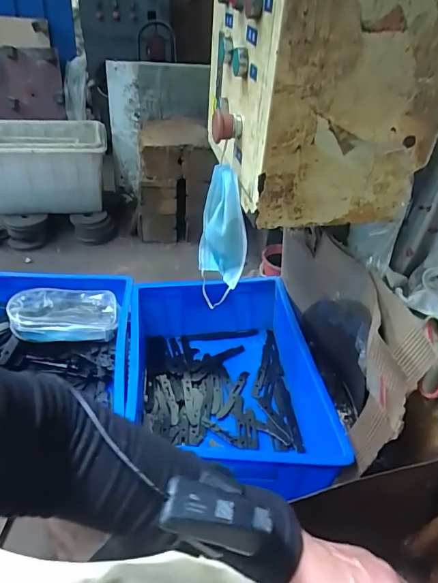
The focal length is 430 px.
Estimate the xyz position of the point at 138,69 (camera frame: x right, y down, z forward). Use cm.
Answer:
(-40.7, -111.8, 214.1)

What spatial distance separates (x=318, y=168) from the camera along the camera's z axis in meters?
0.470

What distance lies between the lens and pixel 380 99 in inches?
17.18

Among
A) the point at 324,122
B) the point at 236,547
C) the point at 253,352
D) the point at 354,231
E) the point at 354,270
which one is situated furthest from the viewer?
the point at 253,352

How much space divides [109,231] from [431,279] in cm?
197.9

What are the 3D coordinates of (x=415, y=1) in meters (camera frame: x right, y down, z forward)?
(0.178, -0.262, 0.384)

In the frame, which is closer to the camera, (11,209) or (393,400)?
(393,400)

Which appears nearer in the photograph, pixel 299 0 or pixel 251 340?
pixel 299 0

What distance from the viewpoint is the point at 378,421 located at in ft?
1.756

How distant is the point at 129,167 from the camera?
246.1 centimetres

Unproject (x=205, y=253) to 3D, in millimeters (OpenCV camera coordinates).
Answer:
(-20, -59, 647)

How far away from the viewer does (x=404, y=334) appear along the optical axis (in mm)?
508

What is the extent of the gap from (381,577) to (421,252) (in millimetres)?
444

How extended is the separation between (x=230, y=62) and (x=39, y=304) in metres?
0.555

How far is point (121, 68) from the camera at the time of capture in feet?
7.186

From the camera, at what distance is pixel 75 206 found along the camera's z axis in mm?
2089

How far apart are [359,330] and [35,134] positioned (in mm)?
2087

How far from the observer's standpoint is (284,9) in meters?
0.366

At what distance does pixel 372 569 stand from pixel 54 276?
72.6 cm

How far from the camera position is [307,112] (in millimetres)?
424

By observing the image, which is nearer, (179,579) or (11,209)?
(179,579)

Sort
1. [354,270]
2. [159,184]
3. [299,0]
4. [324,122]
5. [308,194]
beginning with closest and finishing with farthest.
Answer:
[299,0] < [324,122] < [308,194] < [354,270] < [159,184]

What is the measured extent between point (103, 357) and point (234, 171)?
1.462 feet
